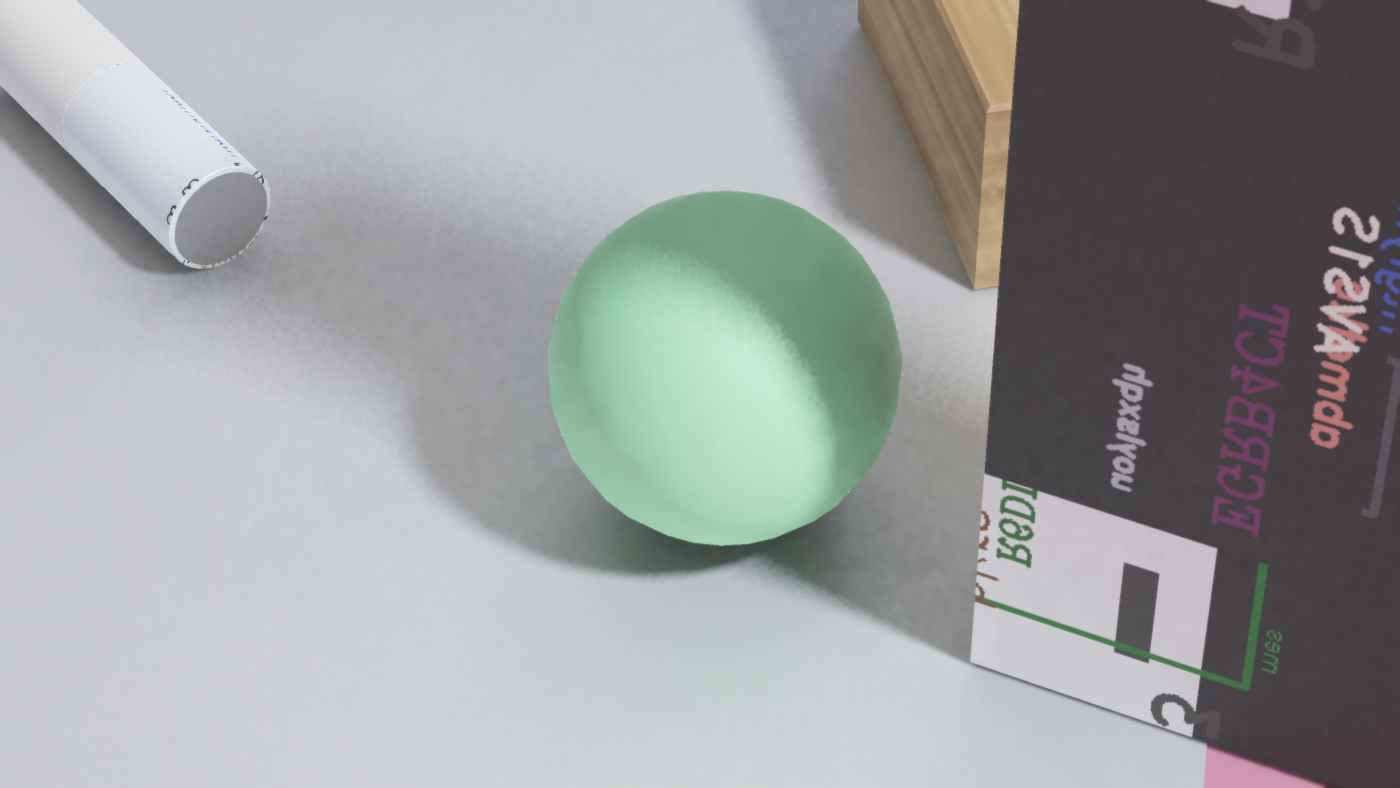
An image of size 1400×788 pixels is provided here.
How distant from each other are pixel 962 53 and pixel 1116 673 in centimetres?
12.2

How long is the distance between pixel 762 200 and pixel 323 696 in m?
0.104

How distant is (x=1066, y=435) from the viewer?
1.820 ft

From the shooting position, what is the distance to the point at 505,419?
63.8 cm

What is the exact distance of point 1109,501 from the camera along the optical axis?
22.03 inches

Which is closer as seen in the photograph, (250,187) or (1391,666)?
(1391,666)

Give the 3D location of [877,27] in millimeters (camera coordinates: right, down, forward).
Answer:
(33, -68, 703)

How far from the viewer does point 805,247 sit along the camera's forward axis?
0.588 m

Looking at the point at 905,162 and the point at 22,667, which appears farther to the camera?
the point at 905,162

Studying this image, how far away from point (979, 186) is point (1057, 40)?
13.8cm

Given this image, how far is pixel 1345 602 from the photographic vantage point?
55.1cm

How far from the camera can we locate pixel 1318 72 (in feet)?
1.618

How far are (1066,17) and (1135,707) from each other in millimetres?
128

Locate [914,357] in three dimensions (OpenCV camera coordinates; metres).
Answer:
(0.037, -0.006, 0.649)

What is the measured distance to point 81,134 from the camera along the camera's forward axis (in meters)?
0.671

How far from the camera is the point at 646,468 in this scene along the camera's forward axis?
1.919 ft

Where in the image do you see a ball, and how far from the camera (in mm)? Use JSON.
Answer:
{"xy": [724, 367], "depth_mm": 577}

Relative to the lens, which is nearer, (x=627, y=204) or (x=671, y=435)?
(x=671, y=435)
